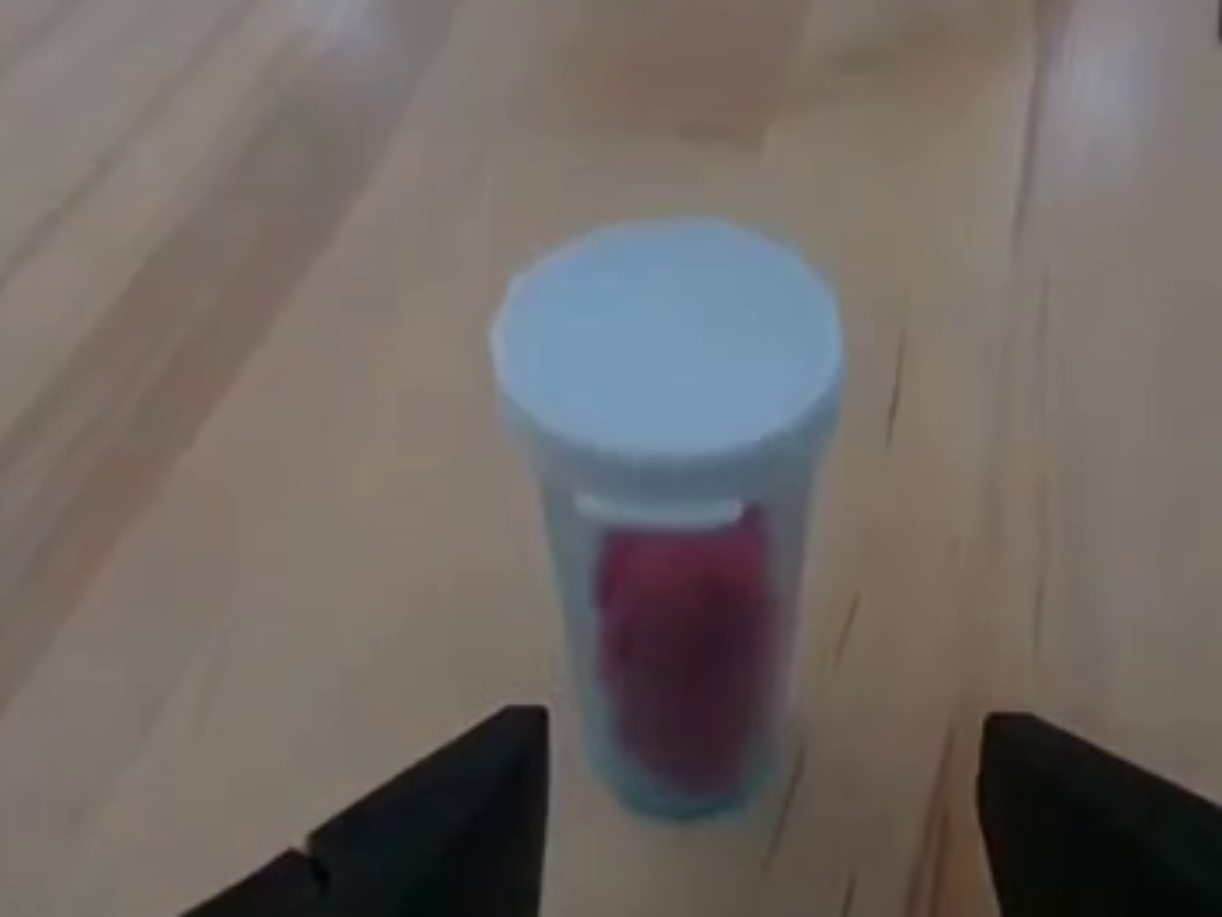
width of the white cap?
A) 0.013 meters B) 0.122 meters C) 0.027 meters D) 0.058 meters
C)
